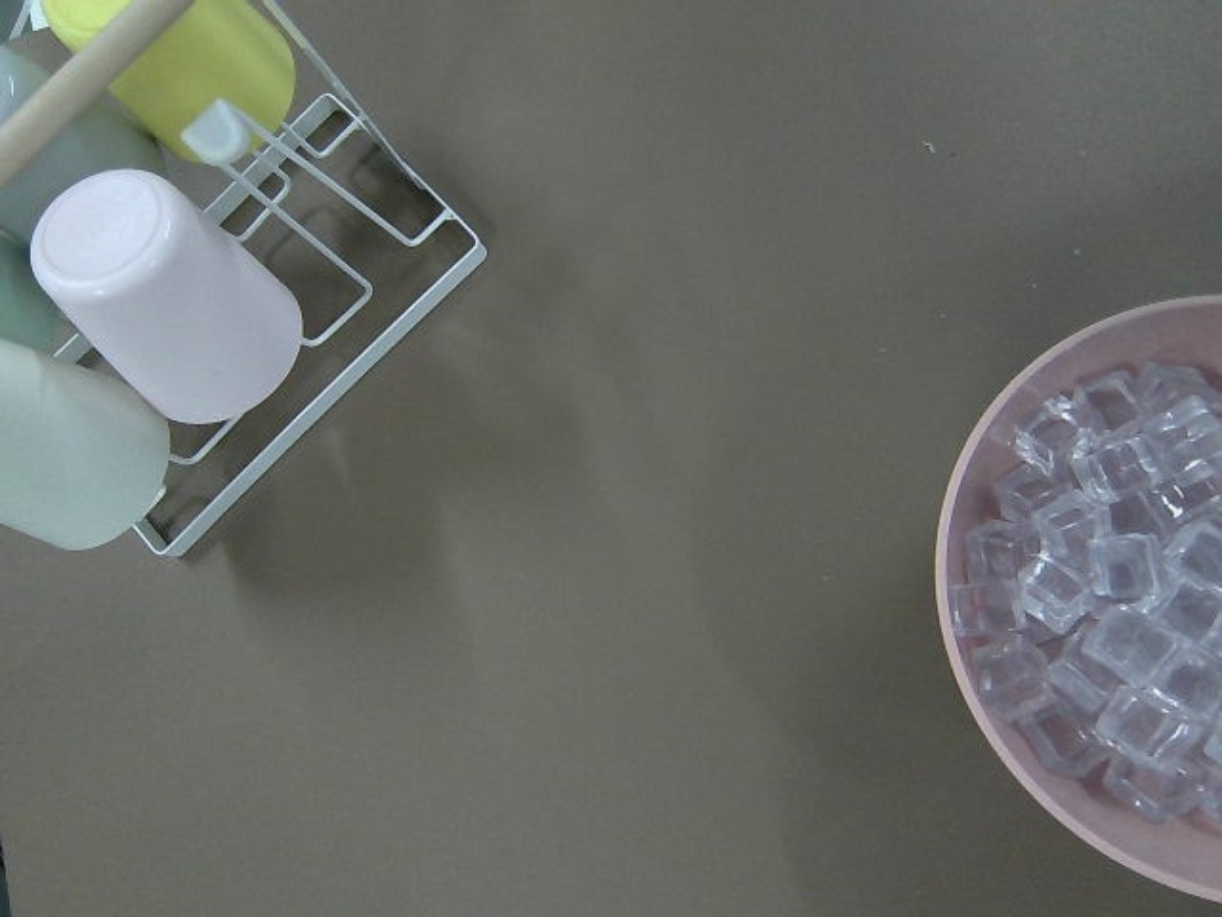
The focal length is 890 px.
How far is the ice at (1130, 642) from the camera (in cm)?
31.0
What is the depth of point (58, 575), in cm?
46.7
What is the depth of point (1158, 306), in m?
0.308
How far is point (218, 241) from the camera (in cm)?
33.2
